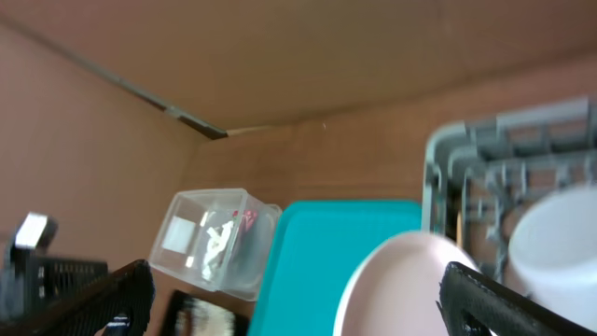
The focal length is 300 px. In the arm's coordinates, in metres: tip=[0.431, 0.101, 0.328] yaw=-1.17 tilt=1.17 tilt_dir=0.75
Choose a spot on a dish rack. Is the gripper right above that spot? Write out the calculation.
Dish rack: pixel (502, 160)
Where the gripper would land: below the picture
Error right in the picture ~ 0.070 m
Error up in the picture ~ 0.183 m
Picture right, in the arm's axes = (cos(yaw), sin(yaw)) = (cos(-1.17), sin(-1.17)) = (0.390, -0.921)
Picture up, in the arm's axes = (-sin(yaw), cos(yaw)) = (0.921, 0.390)
Move = error right * picture right + error up * picture up = 0.070 * (0.390, -0.921) + 0.183 * (0.921, 0.390) = (0.196, 0.007) m
Target = tip + move = (0.431, 0.101) + (0.196, 0.007) = (0.627, 0.108) m
Distance to move = sqrt(0.196**2 + 0.007**2) = 0.196 m
Lined up (within 0.02 m)? 0.196 >= 0.02, so no
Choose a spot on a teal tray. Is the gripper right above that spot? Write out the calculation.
Teal tray: pixel (330, 232)
Where the gripper would land: below the picture
Error right in the picture ~ -0.197 m
Error up in the picture ~ 0.178 m
Picture right, in the arm's axes = (cos(yaw), sin(yaw)) = (cos(-1.17), sin(-1.17)) = (0.390, -0.921)
Picture up, in the arm's axes = (-sin(yaw), cos(yaw)) = (0.921, 0.390)
Move = error right * picture right + error up * picture up = -0.197 * (0.390, -0.921) + 0.178 * (0.921, 0.390) = (0.087, 0.251) m
Target = tip + move = (0.431, 0.101) + (0.087, 0.251) = (0.518, 0.352) m
Distance to move = sqrt(0.087**2 + 0.251**2) = 0.266 m
Lined up (within 0.02 m)? 0.266 >= 0.02, so no
